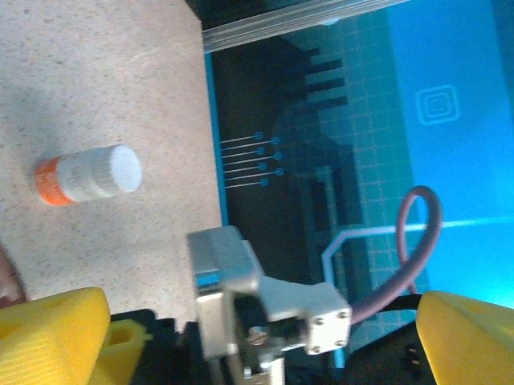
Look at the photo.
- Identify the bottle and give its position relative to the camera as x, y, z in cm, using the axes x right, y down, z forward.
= [-13.1, -1.4, 24.9]
